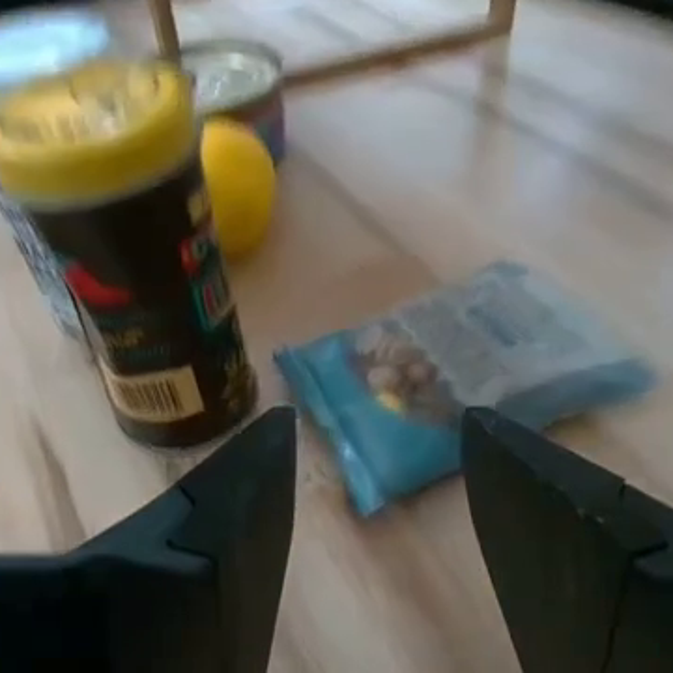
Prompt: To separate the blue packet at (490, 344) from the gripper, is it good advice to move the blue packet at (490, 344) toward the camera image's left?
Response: No

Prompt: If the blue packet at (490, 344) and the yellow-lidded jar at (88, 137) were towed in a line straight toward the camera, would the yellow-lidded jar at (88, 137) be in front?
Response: Yes

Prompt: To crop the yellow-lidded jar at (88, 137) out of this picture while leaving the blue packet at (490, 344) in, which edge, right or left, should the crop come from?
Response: Left

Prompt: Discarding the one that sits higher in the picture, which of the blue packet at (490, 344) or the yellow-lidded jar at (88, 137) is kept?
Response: The blue packet

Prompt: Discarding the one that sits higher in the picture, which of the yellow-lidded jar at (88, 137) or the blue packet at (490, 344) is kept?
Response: The blue packet

